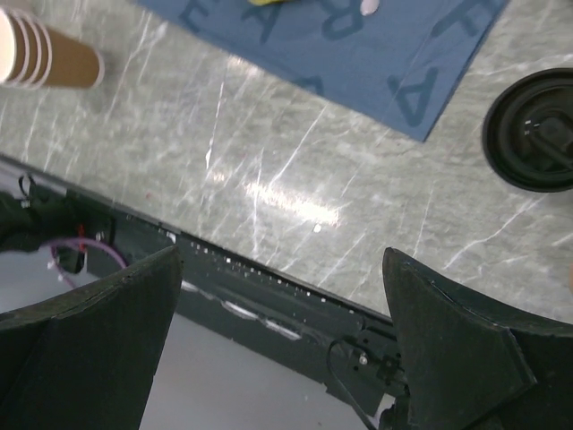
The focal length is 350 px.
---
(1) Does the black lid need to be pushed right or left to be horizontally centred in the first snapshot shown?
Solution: left
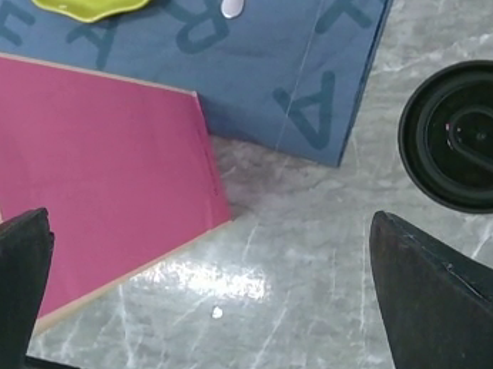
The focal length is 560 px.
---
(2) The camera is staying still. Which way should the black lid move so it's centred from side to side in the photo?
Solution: left
